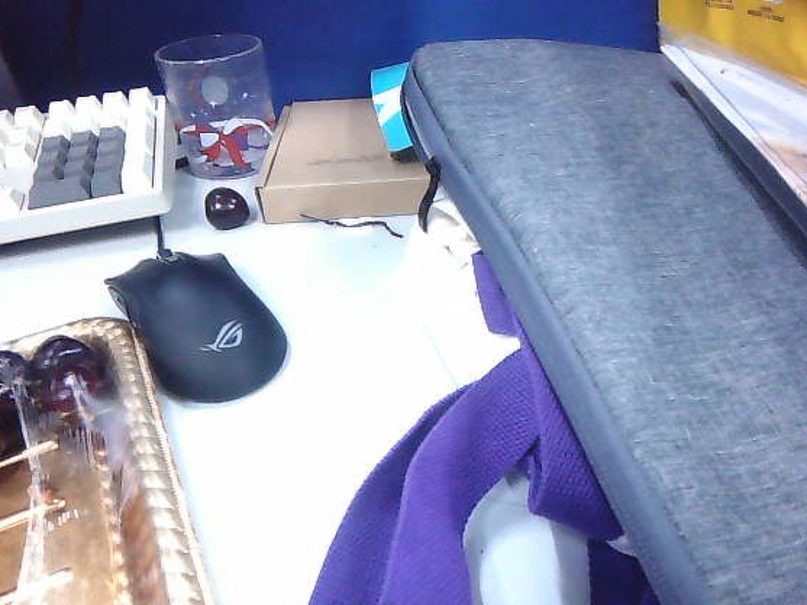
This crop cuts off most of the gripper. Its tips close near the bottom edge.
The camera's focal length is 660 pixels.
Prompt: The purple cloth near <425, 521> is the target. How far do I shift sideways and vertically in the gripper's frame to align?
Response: 0.5 cm right, 7.0 cm down

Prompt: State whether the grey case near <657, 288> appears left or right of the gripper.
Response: right

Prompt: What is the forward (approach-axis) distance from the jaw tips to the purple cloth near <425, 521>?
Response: 8.2 cm

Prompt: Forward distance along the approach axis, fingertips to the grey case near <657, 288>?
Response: 13.6 cm

